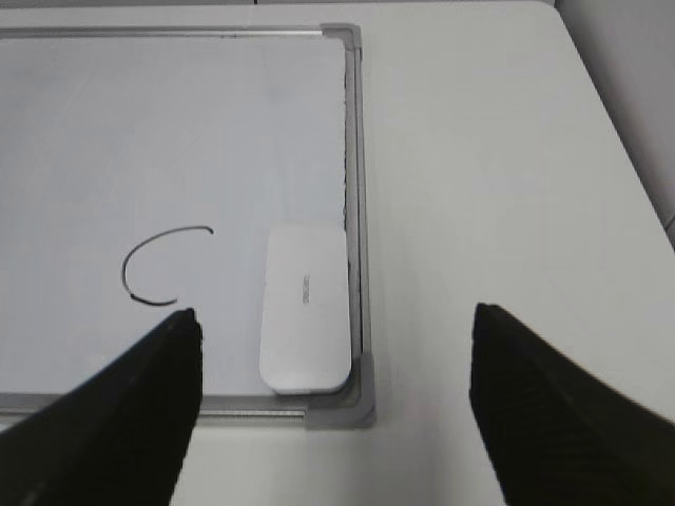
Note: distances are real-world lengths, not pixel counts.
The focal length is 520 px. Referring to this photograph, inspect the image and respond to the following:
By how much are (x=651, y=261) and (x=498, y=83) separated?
239mm

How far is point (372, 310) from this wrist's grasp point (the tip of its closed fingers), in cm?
27.1

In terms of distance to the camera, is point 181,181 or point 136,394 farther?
point 181,181

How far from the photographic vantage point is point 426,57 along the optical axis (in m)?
0.577

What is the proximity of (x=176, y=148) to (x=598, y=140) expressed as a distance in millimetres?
399

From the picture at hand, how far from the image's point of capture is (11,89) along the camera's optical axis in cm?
54.9

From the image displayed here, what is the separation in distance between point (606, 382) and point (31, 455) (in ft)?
1.210

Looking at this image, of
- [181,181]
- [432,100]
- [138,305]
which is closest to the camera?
[138,305]

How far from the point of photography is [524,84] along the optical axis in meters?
0.545

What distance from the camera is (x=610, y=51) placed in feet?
1.808

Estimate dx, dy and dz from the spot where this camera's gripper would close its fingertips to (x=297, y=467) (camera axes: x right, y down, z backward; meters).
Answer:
(-0.025, 0.120, -0.203)

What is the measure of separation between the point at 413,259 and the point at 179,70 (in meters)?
0.341

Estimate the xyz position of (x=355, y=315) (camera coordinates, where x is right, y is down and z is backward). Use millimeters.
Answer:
(12, 60, -378)

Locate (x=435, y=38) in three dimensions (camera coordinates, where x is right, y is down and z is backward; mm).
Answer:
(110, -225, -599)

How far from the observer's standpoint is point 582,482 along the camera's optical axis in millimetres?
71

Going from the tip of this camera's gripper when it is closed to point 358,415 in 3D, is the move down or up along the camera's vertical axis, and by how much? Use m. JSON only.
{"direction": "down", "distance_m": 0.090}

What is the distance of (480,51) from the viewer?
1.910ft

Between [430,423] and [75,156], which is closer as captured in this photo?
[430,423]

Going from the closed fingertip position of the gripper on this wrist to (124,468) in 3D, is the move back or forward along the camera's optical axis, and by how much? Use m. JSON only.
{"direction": "back", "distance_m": 0.041}

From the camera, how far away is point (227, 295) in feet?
1.290

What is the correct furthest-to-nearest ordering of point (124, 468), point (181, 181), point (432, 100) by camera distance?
point (432, 100) > point (181, 181) > point (124, 468)

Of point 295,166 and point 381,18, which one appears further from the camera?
point 381,18

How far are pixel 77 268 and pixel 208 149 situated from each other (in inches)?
6.18

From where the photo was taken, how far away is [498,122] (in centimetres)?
51.1

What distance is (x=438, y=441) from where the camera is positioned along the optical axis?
1.089 feet

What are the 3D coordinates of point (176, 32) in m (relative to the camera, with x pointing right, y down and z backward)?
(-0.190, -0.234, -0.606)

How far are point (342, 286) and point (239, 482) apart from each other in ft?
0.462
